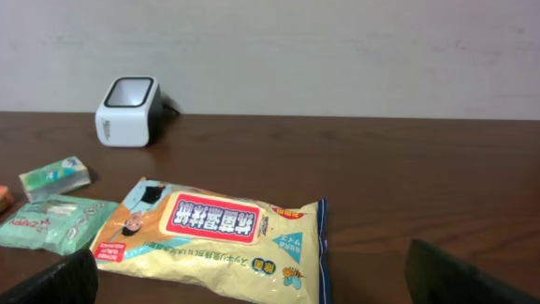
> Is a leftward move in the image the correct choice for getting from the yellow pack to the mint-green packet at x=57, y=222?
Yes
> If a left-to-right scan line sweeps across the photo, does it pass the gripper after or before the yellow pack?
After
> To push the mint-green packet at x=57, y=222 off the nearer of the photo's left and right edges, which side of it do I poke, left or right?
Right
